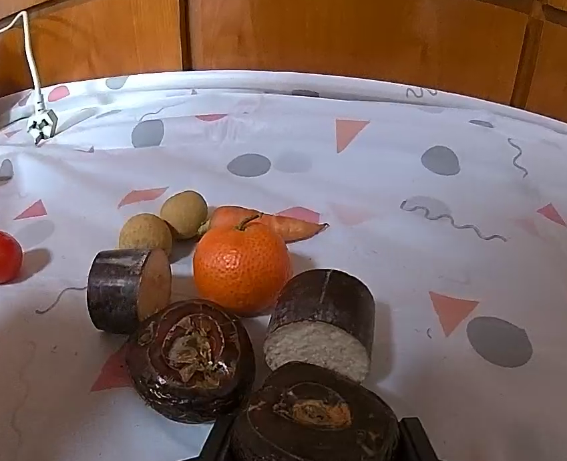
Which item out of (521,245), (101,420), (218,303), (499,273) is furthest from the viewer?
(521,245)

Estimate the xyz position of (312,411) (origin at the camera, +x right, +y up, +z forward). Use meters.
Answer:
(0.007, -0.046, 0.097)

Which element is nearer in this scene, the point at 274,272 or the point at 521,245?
the point at 274,272

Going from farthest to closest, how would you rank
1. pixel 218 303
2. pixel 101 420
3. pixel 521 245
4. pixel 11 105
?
pixel 11 105
pixel 521 245
pixel 218 303
pixel 101 420

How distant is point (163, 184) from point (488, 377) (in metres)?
0.219

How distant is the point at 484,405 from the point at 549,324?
0.066 m

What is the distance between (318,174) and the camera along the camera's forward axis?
0.278m

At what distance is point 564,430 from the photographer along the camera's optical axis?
109mm

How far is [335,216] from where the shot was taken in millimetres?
232

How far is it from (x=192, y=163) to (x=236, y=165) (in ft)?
0.107

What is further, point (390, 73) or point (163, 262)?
point (390, 73)

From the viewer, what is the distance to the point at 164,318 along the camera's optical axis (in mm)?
130

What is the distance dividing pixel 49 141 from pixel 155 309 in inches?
11.56

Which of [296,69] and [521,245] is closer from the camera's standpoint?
[521,245]

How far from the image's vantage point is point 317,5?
1.321 ft

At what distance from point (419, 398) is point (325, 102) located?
0.336m

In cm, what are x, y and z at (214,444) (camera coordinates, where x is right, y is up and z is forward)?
(-1.9, -5.3, 9.3)

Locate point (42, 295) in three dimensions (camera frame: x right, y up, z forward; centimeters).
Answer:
(-11.5, -2.5, 17.0)

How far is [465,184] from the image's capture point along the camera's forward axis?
27.2cm

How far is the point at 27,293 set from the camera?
0.562ft

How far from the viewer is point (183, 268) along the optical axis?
0.619 ft

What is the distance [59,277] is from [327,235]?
0.139 meters

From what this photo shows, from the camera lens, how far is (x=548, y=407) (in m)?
0.119
